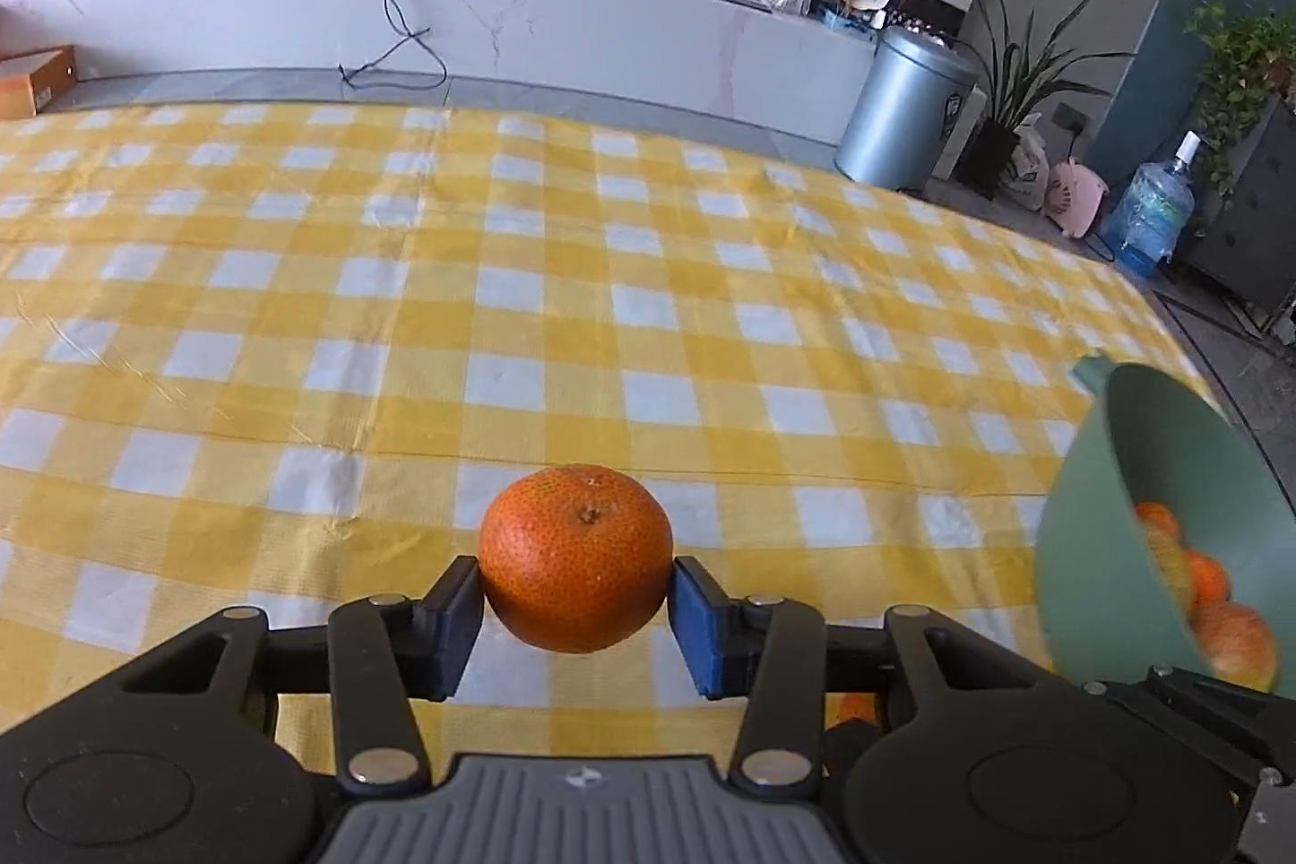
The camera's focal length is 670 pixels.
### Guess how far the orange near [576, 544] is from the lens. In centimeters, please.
Somewhere near 13.3 centimeters.

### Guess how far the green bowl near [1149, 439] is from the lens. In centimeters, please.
Somewhere near 25.2 centimeters.

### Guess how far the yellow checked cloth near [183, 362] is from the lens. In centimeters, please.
Somewhere near 23.5 centimeters.

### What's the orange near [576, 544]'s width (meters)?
Around 0.041 meters, I'd say.

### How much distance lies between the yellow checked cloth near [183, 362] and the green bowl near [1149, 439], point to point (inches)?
Straight line: 17.9 inches.

